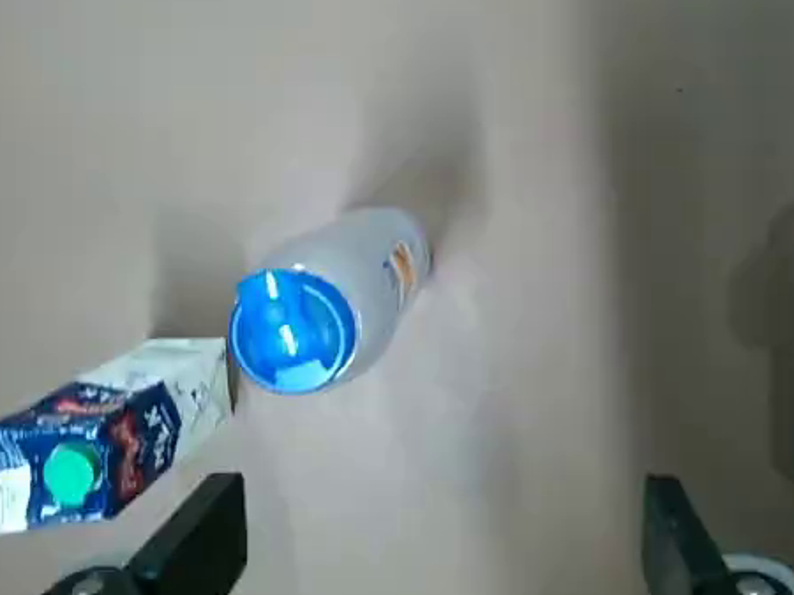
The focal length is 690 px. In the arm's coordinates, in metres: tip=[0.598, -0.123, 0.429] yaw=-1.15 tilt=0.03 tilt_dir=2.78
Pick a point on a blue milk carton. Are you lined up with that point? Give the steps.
Blue milk carton: at (76, 456)
Spot straight below the gripper: (492, 250)
Gap right in the picture ≈ -0.263 m
Gap up in the picture ≈ -0.111 m
Picture right, in the arm's axes = (cos(yaw), sin(yaw)) = (cos(-1.15), sin(-1.15)) = (0.408, -0.913)
Picture up, in the arm's axes = (-sin(yaw), cos(yaw)) = (0.913, 0.408)
Move = gap right * picture right + gap up * picture up = -0.263 * (0.408, -0.913) + (-0.111) * (0.913, 0.408) = (-0.209, 0.195) m
Target = tip + move = (0.598, -0.123) + (-0.209, 0.195) = (0.389, 0.072) m
Distance to move = sqrt((-0.209)^2 + 0.195^2) = 0.286 m
Lined up (within 0.02 m)? 0.286 >= 0.02, so no
